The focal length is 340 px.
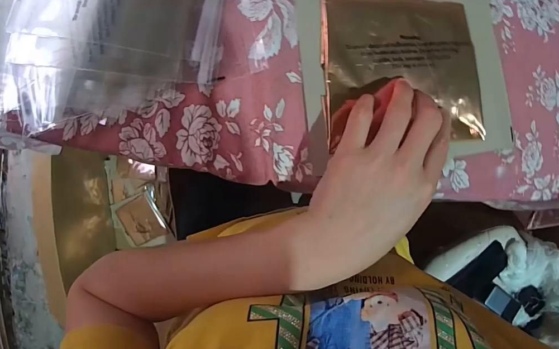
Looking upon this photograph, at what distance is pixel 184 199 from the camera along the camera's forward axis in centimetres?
119.2

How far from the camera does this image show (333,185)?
8.48 inches

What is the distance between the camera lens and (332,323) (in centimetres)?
21.0

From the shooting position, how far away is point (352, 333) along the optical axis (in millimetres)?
209

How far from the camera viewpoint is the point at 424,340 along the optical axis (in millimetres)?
198

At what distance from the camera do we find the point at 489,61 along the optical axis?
0.870 ft

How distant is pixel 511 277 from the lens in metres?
0.616

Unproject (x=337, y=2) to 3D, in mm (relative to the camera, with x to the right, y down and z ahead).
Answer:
(46, -138, 250)

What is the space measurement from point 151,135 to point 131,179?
825mm

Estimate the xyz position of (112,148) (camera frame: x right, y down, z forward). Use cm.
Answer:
(-13.3, -1.6, 25.0)

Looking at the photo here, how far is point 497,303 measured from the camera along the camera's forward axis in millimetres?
596

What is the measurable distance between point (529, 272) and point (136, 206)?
3.576 ft

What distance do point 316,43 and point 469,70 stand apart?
139 millimetres

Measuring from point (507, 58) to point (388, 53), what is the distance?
0.449 ft

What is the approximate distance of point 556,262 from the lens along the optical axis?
0.598 meters

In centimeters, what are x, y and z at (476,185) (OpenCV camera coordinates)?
(17.5, 1.6, 27.3)

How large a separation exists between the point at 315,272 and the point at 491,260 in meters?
0.598
